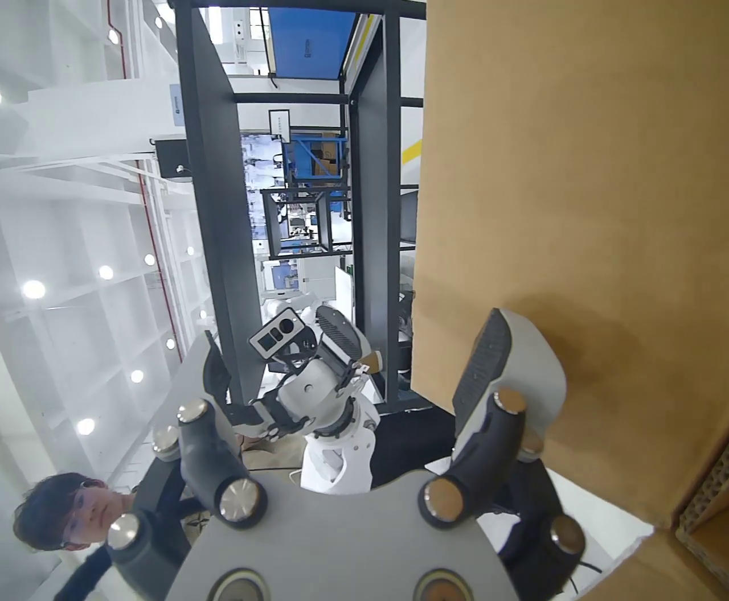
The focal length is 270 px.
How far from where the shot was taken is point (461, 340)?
0.133 meters

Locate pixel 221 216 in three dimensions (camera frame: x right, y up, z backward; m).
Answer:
(-0.256, 0.157, -0.505)

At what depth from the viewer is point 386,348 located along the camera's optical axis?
59.2 cm

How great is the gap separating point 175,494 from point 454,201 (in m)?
0.147

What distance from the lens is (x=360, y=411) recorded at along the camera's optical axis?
1.106 feet

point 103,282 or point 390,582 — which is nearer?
point 390,582

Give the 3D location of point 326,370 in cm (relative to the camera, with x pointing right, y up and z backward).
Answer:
(-3.1, -6.8, -26.4)

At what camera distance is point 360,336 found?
0.235m

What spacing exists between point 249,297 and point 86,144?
3.584 meters

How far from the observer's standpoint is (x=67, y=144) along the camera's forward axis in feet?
8.337

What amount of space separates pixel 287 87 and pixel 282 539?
13.155ft

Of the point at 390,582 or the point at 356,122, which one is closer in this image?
the point at 390,582

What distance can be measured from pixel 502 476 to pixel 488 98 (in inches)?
5.46

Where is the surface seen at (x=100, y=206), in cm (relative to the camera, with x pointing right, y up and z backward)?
(-355.1, 131.5, -355.5)

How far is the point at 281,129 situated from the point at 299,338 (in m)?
2.975

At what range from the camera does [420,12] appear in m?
0.412

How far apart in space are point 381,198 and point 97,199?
4746mm

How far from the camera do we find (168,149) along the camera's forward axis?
2768 mm

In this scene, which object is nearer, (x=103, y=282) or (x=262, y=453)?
(x=262, y=453)

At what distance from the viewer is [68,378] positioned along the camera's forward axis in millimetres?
3025

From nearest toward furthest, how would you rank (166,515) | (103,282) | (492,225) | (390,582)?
(390,582)
(166,515)
(492,225)
(103,282)

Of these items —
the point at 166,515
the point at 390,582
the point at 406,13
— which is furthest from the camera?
the point at 406,13

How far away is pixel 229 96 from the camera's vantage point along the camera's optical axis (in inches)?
23.35
